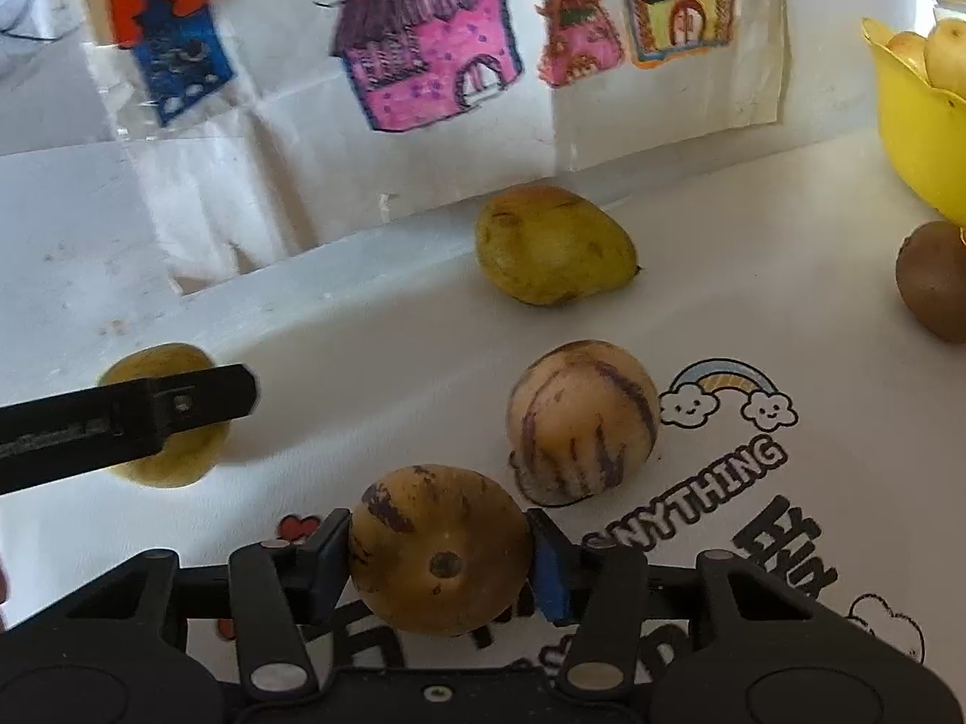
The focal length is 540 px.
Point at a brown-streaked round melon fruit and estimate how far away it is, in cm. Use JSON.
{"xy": [440, 549], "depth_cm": 11.3}
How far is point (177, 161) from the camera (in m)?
0.19
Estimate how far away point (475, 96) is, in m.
0.21
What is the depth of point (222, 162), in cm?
19.5
